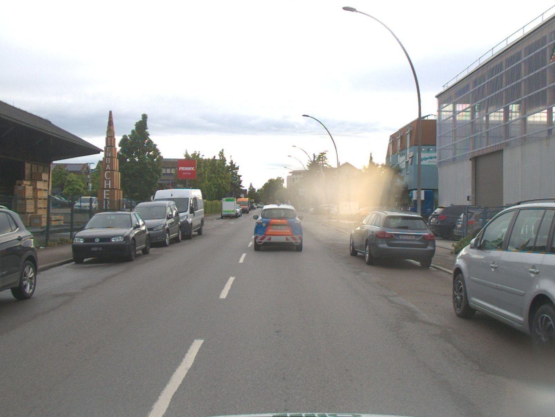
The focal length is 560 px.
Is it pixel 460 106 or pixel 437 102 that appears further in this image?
pixel 437 102

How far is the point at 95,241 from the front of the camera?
1607 centimetres

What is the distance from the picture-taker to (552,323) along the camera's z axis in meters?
5.56

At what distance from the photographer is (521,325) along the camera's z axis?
6.28 m

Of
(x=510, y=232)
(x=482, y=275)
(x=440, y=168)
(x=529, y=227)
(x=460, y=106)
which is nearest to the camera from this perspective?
(x=529, y=227)

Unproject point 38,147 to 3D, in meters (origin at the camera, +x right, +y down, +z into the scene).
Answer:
(-16.71, -4.06, 39.43)

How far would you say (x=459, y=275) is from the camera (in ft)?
27.9

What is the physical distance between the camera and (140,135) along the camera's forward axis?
4832 centimetres

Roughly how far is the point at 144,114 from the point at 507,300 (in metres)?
44.7

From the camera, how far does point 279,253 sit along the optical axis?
1814 cm

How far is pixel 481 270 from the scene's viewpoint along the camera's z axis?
24.4ft

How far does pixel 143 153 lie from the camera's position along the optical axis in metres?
48.0

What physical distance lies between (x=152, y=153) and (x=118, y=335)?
143 ft

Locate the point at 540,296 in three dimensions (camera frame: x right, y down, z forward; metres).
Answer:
(2.71, 0.86, 5.74)

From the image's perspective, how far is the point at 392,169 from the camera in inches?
2619

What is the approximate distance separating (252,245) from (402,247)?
872cm

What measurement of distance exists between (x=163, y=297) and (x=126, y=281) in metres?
2.72

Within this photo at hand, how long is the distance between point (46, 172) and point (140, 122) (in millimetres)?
10266

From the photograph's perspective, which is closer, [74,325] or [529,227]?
[529,227]

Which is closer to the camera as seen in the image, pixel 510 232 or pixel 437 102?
pixel 510 232

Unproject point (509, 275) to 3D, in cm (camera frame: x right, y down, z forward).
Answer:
(273, 75, 656)

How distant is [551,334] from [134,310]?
5651 millimetres

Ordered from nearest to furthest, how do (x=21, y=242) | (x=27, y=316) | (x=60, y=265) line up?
(x=27, y=316) < (x=21, y=242) < (x=60, y=265)
